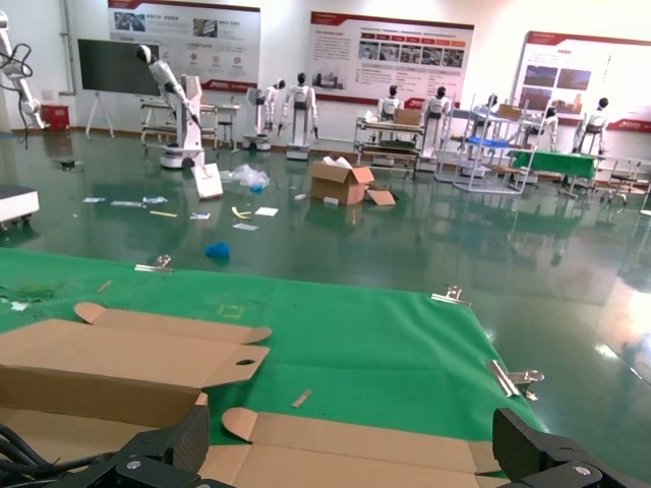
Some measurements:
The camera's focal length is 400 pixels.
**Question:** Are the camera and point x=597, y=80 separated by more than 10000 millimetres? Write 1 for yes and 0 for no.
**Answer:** 0

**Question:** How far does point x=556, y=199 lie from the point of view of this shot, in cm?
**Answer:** 568.9 centimetres

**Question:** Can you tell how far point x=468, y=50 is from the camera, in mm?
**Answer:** 6020 millimetres

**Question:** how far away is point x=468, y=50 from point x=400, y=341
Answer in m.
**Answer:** 6.563 metres

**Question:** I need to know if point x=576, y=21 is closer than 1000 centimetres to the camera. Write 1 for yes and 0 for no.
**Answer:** 1

